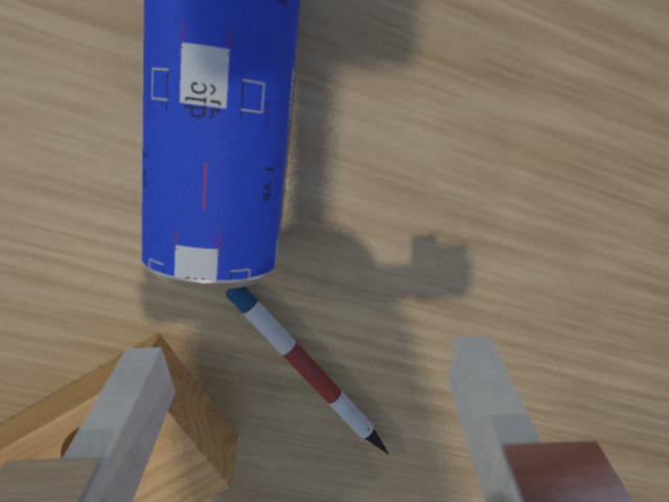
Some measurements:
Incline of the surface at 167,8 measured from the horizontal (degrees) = 33
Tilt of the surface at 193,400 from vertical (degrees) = 0
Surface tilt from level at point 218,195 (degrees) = 10
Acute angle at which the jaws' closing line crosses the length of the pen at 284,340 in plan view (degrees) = 55
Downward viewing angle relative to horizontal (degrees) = 73
